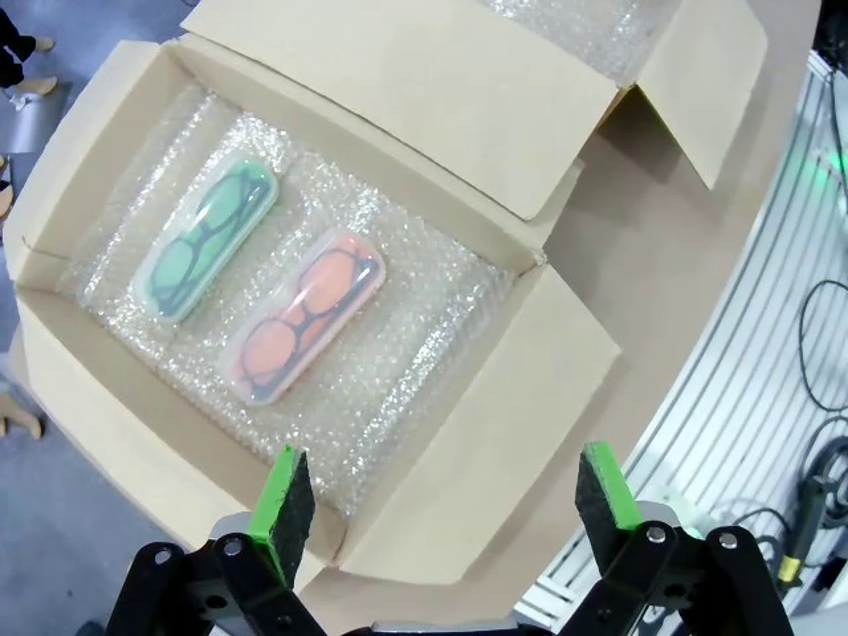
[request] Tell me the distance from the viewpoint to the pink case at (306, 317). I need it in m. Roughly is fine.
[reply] 0.40
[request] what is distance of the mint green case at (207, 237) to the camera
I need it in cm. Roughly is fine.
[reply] 38
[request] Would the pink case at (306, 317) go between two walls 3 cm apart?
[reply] No
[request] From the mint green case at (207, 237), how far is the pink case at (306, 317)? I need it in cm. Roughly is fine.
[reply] 11
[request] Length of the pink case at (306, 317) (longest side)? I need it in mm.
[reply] 175
